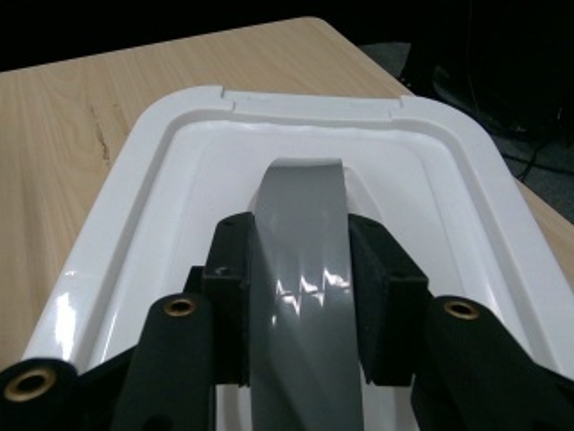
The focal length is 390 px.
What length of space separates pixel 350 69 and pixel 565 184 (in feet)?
4.126

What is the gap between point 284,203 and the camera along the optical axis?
95mm

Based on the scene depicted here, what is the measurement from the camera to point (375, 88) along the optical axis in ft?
1.502

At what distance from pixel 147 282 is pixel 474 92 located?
5.563 ft

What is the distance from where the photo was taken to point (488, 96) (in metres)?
1.521

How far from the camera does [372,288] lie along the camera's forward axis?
78 mm

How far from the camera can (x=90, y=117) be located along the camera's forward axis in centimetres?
38.8

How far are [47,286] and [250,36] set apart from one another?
40.7cm

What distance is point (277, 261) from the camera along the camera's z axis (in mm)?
87

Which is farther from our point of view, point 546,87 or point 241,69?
point 546,87

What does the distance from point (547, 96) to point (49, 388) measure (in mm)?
1680

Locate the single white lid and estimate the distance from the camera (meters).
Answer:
(147, 189), 0.156 meters

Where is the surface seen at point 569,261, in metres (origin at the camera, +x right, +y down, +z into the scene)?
(0.218, 0.036, 0.317)

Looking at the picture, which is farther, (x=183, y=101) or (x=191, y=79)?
(x=191, y=79)

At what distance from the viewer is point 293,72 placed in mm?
469

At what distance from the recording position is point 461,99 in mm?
1586

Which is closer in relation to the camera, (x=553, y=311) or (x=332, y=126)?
(x=553, y=311)

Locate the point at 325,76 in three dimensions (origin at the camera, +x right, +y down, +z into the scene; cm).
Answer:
(4.5, -16.5, 46.8)
